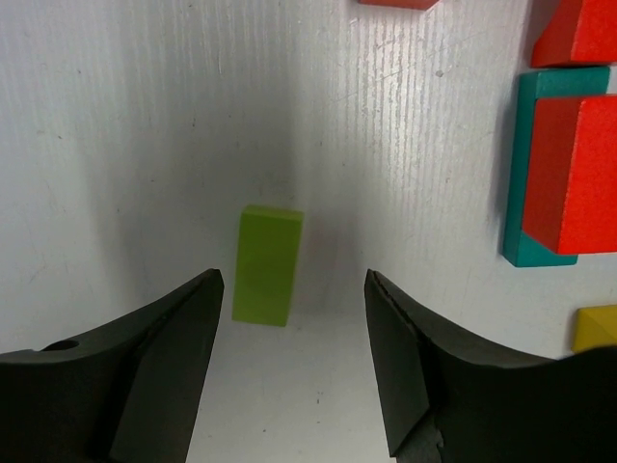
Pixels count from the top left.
Operator: State the lateral offset of the green block at (268, 243) with respect to the gripper tips. I need it in cm. Tell me briefly.
Robot: Looks like 1.0 centimeters to the left.
Operator: Could you estimate how far the green block at (268, 243) is from the camera? I need it in cm. Tell me briefly.
Robot: Depth: 15.5 centimeters.
